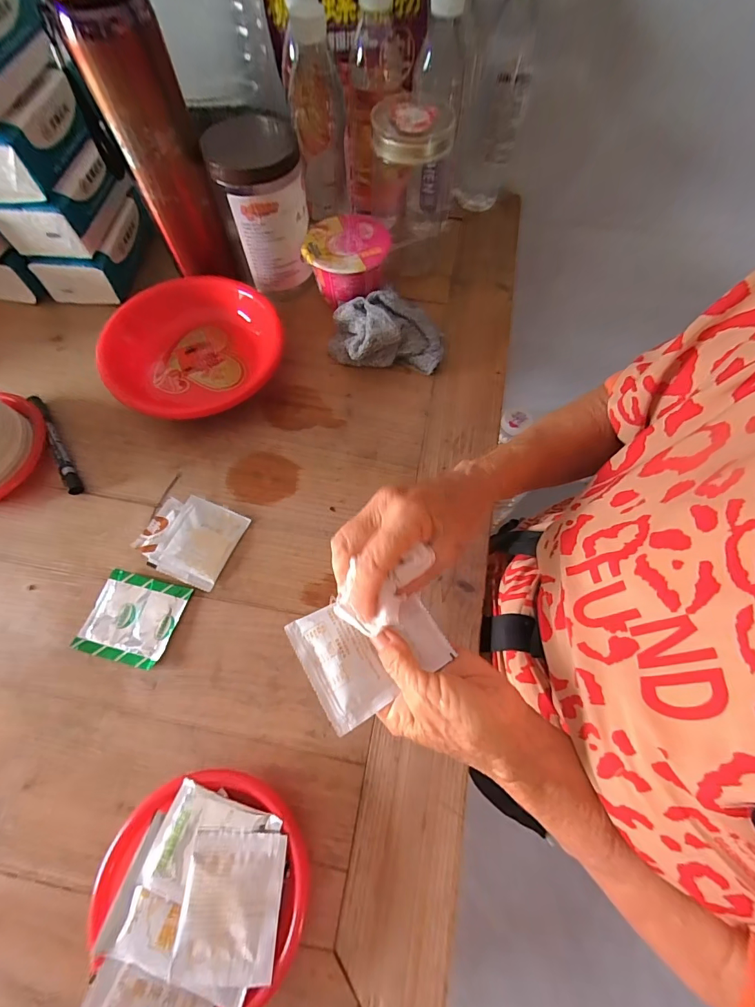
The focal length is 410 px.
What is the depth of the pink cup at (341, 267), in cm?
50.3
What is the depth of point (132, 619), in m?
0.37
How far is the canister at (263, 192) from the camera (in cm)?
46.7
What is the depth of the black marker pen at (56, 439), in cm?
43.7
